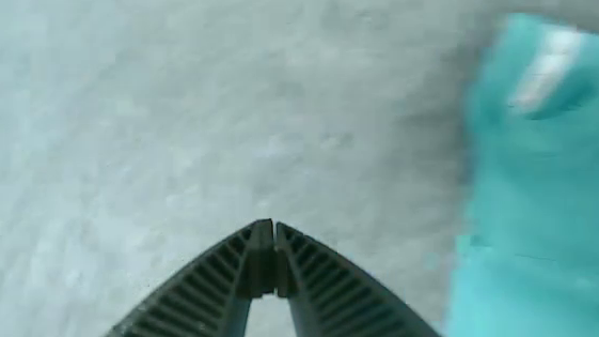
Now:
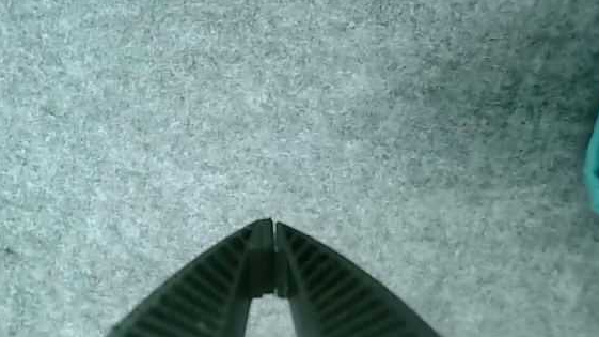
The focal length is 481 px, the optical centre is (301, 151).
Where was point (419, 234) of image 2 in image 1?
hidden
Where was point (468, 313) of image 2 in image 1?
out of view
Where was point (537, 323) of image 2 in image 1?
out of view
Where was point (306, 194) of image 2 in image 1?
hidden
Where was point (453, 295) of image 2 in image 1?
out of view
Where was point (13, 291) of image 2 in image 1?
out of view
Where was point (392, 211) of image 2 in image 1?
hidden
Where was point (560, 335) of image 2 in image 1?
out of view
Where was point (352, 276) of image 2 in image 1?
on the gripper
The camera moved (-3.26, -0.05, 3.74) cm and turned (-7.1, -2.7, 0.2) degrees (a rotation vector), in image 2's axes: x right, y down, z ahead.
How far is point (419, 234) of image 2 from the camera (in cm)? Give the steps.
In image 1: hidden, so can't triangulate
Depth by eye ≈ 22.1 cm
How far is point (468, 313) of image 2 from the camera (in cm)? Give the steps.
In image 1: out of view, so can't triangulate
Depth by eye ≈ 22.1 cm
